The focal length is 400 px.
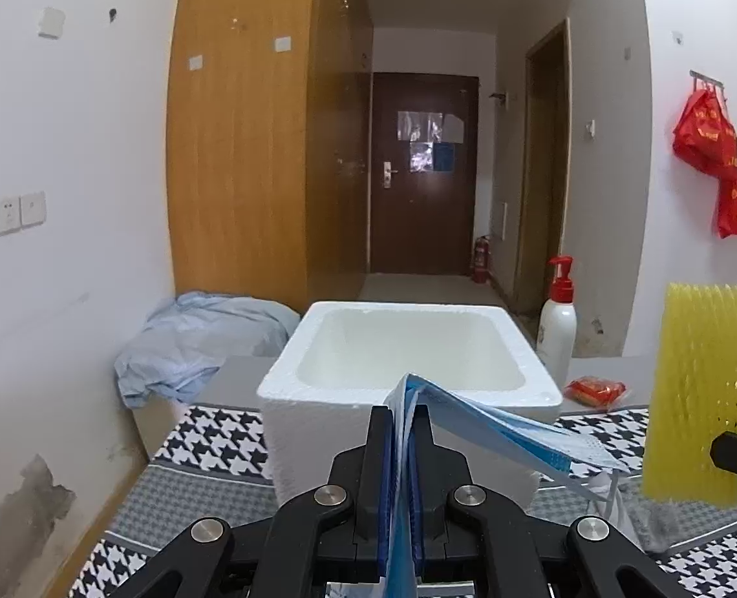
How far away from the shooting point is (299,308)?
154.0 cm

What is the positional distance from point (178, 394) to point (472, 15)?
3653 millimetres

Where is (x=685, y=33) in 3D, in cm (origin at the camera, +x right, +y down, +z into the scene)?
(122.4, -108.8, 92.4)

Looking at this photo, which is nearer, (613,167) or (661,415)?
(661,415)

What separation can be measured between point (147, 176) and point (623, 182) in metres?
1.876

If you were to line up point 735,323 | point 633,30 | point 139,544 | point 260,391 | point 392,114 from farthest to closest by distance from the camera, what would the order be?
point 392,114 > point 633,30 > point 139,544 > point 260,391 > point 735,323

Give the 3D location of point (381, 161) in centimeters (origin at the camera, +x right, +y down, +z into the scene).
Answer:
(11.0, -134.6, 374.1)

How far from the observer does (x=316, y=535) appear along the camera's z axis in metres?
0.067

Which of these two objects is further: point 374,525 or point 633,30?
point 633,30

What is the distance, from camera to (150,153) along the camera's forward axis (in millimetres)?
1274

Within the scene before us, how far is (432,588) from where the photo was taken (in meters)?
0.240

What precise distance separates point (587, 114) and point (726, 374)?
6.548 ft

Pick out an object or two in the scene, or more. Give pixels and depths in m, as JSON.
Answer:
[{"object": "blue face mask", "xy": [492, 427], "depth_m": 0.114}]

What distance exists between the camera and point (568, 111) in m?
1.846

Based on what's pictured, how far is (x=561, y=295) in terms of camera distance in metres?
0.420

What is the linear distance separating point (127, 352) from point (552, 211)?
102.23 inches

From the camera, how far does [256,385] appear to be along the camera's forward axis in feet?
1.766

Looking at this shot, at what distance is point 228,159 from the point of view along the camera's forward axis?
4.535ft
